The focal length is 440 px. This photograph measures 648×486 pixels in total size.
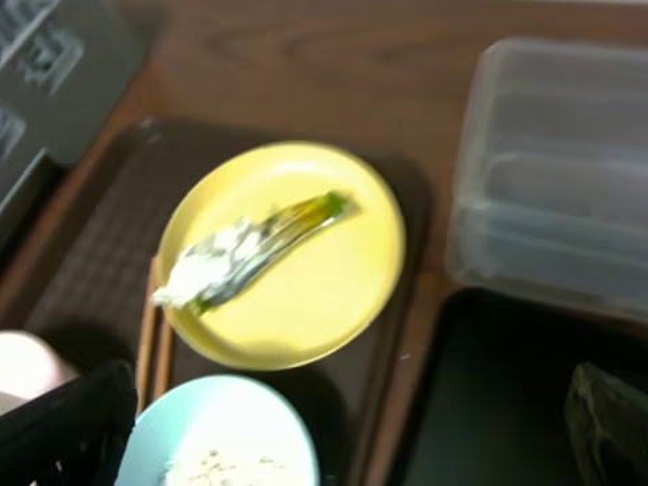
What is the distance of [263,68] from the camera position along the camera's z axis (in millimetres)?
452

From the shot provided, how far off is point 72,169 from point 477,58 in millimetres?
403

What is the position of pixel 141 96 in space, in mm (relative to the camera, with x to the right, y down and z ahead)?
(-190, -152, 463)

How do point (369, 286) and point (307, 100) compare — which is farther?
point (307, 100)

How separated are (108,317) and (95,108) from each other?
0.722ft

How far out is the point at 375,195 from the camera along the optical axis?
339mm

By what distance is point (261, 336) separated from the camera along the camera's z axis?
1.043 feet

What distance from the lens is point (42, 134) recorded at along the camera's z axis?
396mm

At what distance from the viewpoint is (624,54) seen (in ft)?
0.85

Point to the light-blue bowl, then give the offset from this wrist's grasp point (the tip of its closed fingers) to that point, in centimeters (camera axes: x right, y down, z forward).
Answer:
[222,432], offset (-7.0, 8.8, 19.2)

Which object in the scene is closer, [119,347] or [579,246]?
[579,246]

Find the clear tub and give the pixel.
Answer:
(620, 203)

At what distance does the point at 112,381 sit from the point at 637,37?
1.648 feet

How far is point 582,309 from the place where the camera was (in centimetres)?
28.8

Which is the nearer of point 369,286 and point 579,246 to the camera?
point 579,246

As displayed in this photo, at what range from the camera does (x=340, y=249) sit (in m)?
0.34

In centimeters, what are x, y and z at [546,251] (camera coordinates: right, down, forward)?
(13.5, 0.5, 25.8)

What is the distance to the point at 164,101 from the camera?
0.45 m

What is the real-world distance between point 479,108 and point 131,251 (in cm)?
29.2
